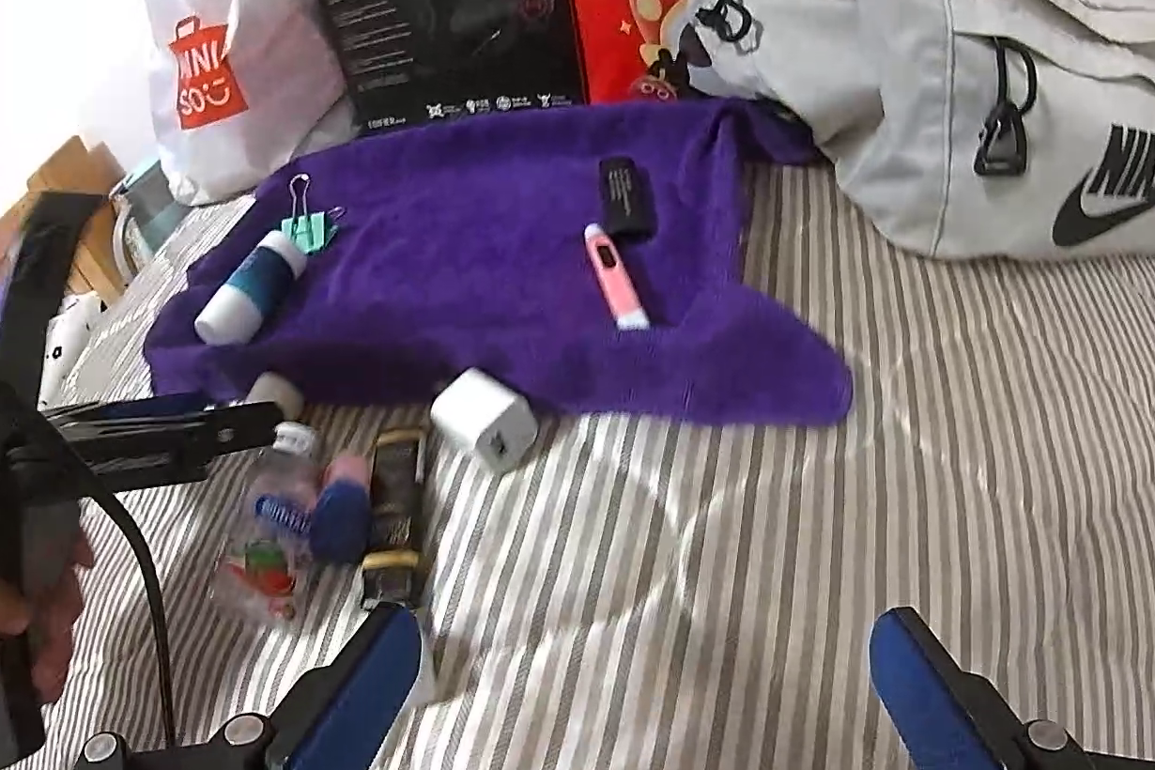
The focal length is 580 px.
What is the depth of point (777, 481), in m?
0.205
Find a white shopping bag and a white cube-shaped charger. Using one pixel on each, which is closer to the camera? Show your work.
White shopping bag: at (226, 47), depth ≈ 26.9 cm
White cube-shaped charger: at (485, 420), depth ≈ 20.0 cm
Comparison: 20.0 < 26.9
Closer to the camera: white cube-shaped charger
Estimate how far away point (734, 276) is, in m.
0.216
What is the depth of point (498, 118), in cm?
32.3
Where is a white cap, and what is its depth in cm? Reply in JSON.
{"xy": [296, 439], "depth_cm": 20.5}
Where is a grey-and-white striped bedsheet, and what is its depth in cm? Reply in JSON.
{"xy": [963, 488], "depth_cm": 19.5}
